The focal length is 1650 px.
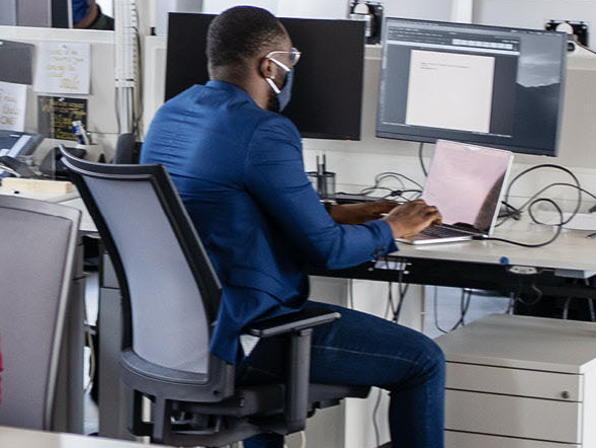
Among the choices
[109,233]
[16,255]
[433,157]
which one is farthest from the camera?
[433,157]

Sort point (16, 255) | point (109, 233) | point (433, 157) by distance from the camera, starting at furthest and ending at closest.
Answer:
1. point (433, 157)
2. point (109, 233)
3. point (16, 255)

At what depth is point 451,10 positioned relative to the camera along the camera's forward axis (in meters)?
4.78

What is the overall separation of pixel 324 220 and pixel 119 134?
122 cm

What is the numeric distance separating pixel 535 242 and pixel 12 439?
175cm

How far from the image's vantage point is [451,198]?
3738mm

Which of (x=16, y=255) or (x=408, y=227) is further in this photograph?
(x=408, y=227)

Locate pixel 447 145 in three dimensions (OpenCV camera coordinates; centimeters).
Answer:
(34, -18, 378)

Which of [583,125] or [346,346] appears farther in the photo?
[583,125]

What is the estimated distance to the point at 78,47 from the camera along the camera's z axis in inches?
175

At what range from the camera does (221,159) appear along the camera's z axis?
3.27m

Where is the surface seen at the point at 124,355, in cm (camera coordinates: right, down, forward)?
(-36, 27, 340)

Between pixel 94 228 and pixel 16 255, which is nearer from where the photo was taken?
pixel 16 255

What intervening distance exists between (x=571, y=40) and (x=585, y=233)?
0.60 metres

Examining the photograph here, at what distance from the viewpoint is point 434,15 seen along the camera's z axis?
4.78 m

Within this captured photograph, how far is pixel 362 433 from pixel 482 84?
1052 mm

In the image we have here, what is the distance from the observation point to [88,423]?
15.2 feet

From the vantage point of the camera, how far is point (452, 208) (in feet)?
12.2

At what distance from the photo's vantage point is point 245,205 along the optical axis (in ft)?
10.7

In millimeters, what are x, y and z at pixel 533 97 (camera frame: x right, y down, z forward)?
(540, -290, 3873)

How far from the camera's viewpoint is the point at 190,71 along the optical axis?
4220mm

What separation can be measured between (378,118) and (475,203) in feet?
1.63

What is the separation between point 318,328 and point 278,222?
0.26 meters
